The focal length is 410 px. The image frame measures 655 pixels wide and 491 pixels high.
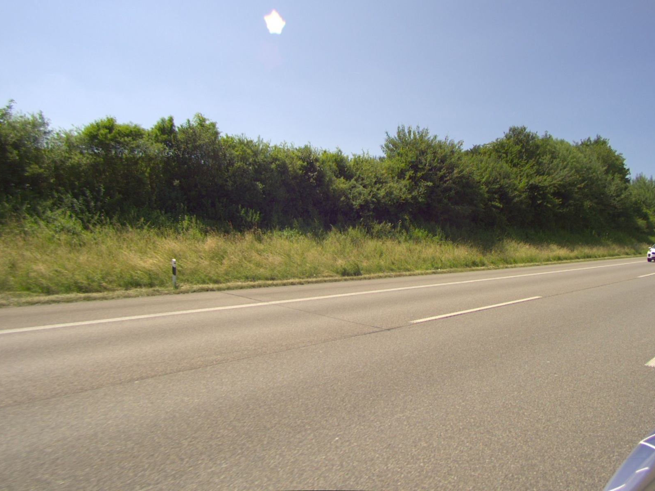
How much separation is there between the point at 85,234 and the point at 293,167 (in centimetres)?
1176

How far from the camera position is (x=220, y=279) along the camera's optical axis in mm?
15457

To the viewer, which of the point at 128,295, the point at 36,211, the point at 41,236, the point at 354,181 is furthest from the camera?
the point at 354,181

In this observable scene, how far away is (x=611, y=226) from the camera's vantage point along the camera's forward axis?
68.4 meters

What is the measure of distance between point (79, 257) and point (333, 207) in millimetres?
15815

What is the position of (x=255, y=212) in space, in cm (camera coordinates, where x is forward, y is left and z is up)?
(2071, 369, 163)

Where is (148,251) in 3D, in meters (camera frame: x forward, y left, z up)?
(15.56, 6.86, -0.23)

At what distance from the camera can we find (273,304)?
9.79 meters

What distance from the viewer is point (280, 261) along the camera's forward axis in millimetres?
18087

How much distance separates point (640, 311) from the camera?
908 centimetres

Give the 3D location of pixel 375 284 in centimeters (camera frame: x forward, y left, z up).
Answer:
(1467, -172, -136)

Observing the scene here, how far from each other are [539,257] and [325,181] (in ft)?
68.8

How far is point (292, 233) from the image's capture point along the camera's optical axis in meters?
21.8

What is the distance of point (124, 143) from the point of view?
747 inches

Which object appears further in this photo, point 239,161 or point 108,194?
point 239,161

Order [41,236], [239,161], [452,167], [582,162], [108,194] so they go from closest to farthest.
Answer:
[41,236], [108,194], [239,161], [452,167], [582,162]

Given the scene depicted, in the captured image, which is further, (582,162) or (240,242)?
(582,162)

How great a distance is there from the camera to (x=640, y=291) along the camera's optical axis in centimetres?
1280

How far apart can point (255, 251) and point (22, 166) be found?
32.3 feet

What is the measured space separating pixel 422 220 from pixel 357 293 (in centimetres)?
2153

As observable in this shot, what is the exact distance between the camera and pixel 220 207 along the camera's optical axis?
20.4m

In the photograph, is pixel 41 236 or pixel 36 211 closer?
pixel 41 236

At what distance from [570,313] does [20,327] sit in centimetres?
1073
